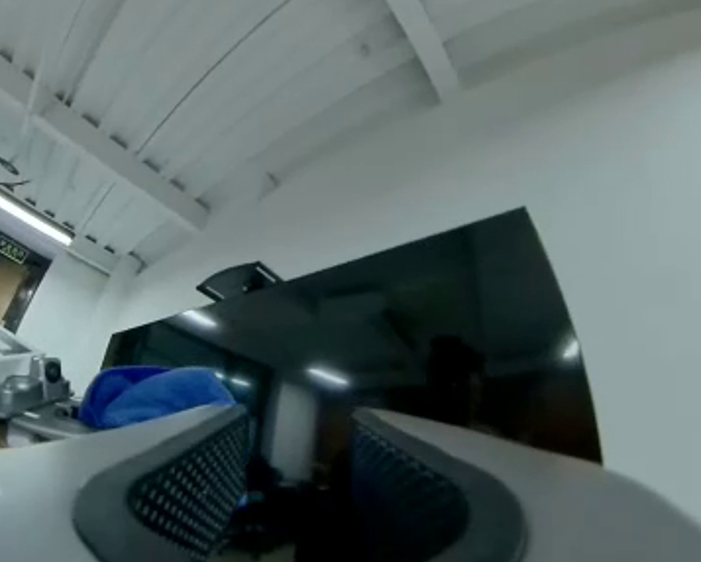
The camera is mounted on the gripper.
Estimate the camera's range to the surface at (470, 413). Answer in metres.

About 0.286 metres.

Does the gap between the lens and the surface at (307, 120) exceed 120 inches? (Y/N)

N.

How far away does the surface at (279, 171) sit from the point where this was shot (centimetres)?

About 173.8 centimetres.

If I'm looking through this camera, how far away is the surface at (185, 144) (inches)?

About 59.8 inches.

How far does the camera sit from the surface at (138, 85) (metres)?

About 1.153 metres.

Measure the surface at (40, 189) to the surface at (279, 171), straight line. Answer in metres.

About 2.251 metres.

